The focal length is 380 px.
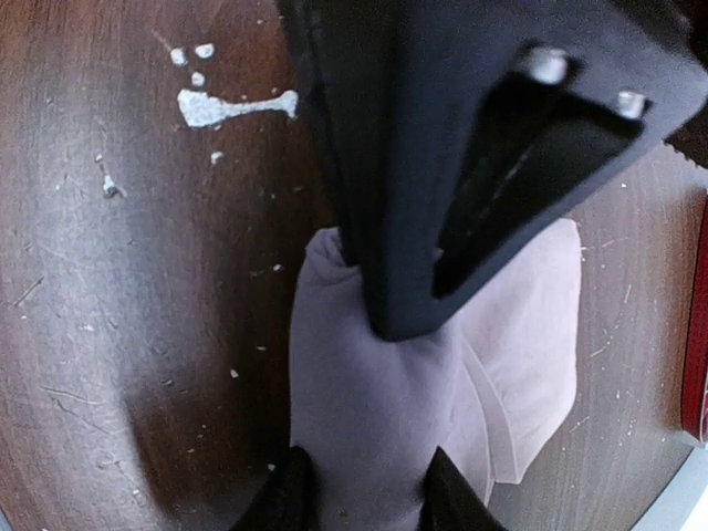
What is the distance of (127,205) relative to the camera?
78 mm

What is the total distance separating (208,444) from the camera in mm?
88

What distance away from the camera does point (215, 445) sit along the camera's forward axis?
89 mm

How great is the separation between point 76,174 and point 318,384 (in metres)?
0.078

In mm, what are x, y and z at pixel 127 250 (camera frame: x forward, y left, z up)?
(79, 56, 3)

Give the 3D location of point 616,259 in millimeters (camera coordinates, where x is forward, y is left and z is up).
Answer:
(163, -133, 2)

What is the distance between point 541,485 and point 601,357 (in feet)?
0.233

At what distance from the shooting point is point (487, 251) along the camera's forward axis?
0.225ft

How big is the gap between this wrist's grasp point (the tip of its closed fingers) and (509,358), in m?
0.065

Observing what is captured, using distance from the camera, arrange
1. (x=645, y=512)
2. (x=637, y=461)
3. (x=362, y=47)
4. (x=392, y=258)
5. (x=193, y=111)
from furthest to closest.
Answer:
(x=645, y=512) > (x=637, y=461) > (x=193, y=111) > (x=392, y=258) > (x=362, y=47)

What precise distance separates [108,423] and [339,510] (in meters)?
0.063

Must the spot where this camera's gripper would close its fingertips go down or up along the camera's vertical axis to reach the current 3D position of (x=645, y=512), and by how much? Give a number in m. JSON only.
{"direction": "down", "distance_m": 0.193}

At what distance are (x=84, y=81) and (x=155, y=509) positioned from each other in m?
0.118

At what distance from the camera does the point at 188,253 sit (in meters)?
0.085

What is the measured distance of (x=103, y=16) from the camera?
70 millimetres

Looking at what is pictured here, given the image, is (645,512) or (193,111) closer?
(193,111)

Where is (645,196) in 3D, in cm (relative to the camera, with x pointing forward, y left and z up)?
(18.0, -17.3, 4.0)

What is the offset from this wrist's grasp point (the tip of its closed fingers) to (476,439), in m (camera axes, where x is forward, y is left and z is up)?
(0.024, -0.039, -0.007)

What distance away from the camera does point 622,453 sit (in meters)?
0.188

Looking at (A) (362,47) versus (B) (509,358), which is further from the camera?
(B) (509,358)

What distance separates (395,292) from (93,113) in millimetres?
85

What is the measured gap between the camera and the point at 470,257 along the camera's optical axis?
7.1 cm

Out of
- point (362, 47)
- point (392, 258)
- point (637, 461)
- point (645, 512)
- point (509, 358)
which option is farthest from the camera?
point (645, 512)

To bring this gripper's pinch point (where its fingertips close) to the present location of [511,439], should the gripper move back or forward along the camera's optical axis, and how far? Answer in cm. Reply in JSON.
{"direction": "forward", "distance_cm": 3.6}

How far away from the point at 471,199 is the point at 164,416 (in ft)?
0.293

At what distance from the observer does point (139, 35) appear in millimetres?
76

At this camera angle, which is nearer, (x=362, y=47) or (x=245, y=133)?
(x=362, y=47)
